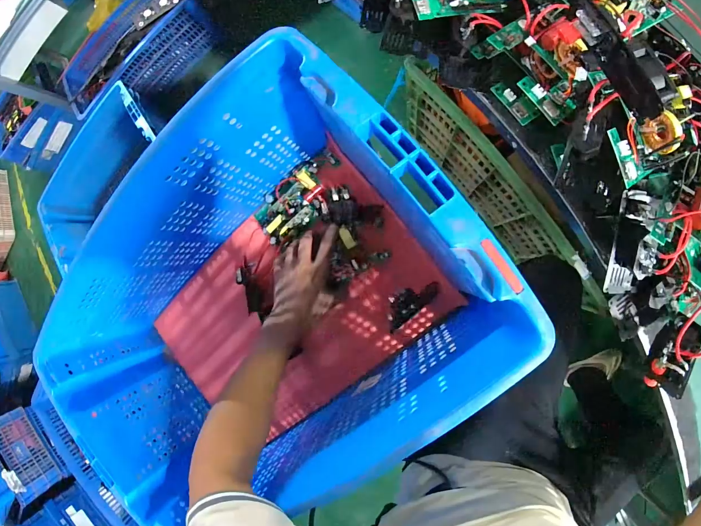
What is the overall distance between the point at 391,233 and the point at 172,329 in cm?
45.4

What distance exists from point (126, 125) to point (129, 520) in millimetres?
942

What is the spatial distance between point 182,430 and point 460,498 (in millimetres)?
471

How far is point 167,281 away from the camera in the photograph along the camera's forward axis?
0.547 metres

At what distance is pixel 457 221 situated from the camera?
0.828 feet

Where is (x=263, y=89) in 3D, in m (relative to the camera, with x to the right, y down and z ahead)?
(-0.094, -0.189, 0.334)

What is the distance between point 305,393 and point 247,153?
1.318 ft

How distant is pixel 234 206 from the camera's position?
521 mm

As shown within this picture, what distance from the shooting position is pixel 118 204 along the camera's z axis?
1.063 feet

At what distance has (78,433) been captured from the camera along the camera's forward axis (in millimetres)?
359

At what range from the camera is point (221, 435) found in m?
0.311

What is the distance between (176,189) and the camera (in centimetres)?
37.6

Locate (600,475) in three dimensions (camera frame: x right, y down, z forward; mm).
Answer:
(412, 333, 378)

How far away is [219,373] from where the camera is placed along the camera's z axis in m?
0.625

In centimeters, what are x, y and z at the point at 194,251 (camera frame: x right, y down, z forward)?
(-25.8, -2.5, 53.9)

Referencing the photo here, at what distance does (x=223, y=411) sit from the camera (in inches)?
12.94
